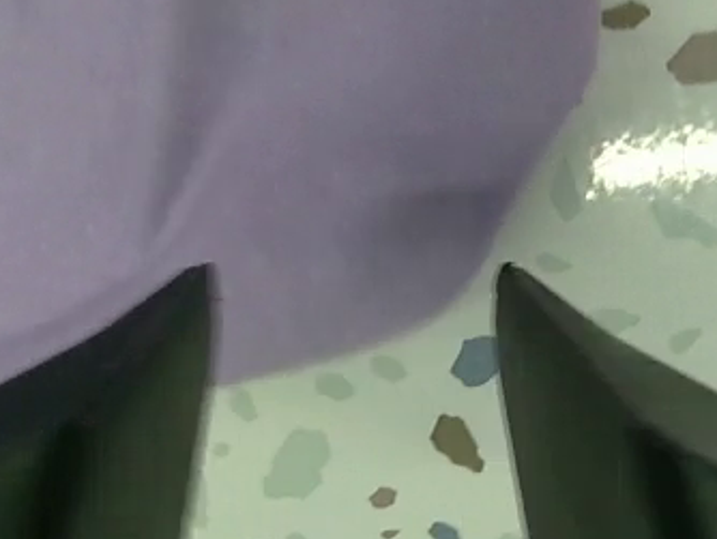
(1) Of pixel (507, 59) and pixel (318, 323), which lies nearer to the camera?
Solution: pixel (507, 59)
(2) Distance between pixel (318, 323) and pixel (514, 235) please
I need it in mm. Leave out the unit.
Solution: 57
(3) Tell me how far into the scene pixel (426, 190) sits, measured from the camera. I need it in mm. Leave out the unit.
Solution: 208
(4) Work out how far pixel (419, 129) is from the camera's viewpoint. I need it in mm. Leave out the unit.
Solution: 202
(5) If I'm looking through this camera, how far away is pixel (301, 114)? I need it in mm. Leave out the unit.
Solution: 206
